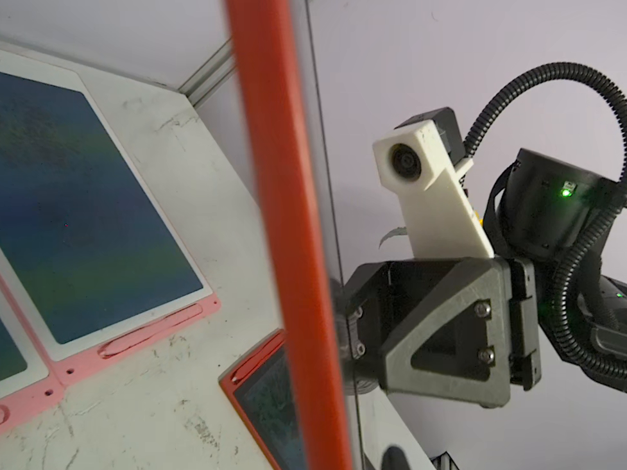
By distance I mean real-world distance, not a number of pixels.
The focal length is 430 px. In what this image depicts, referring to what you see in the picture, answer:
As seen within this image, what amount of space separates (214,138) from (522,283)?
611 mm

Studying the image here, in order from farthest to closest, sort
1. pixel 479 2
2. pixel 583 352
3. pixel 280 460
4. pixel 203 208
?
pixel 479 2 → pixel 203 208 → pixel 280 460 → pixel 583 352

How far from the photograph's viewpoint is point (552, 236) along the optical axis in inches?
10.98

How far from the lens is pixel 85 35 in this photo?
54.3cm

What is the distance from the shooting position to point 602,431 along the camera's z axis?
0.661 metres

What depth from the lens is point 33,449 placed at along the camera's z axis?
0.265 meters

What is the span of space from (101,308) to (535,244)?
1.057 ft

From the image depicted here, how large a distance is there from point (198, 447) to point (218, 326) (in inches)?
4.91

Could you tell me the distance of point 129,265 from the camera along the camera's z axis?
399 mm

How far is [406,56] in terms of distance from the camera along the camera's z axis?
0.677m

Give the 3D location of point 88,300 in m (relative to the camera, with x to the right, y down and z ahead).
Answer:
(-0.161, 0.045, 0.345)

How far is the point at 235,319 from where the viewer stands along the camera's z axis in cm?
48.4

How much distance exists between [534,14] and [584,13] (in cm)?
7.1

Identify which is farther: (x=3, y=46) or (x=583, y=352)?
(x=3, y=46)

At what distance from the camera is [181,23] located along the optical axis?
0.623 meters

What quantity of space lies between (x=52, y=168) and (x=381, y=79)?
48.4cm

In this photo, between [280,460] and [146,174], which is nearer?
[280,460]

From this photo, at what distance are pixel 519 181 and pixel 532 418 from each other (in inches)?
22.25

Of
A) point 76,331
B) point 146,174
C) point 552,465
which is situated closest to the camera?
point 76,331

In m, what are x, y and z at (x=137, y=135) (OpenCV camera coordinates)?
(-0.199, -0.109, 0.535)

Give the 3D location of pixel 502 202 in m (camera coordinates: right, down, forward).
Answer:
(0.143, -0.023, 0.308)

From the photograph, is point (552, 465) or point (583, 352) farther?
point (552, 465)

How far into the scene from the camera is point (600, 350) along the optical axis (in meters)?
0.279
